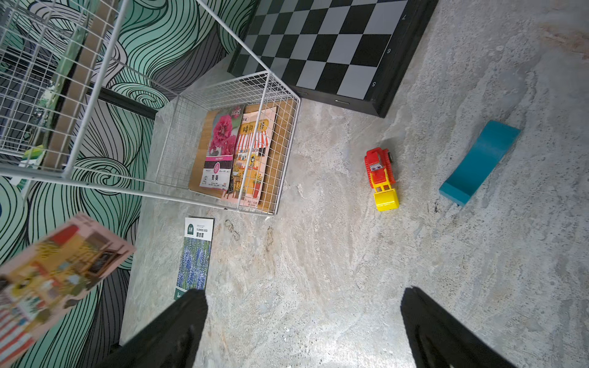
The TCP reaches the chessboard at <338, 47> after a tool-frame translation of 2 in right, 5 in up and 11 in forward.
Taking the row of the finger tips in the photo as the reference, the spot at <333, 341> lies below it.
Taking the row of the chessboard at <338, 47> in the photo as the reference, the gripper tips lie below it.
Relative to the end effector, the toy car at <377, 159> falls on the right.
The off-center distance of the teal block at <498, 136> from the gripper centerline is 7 in right.
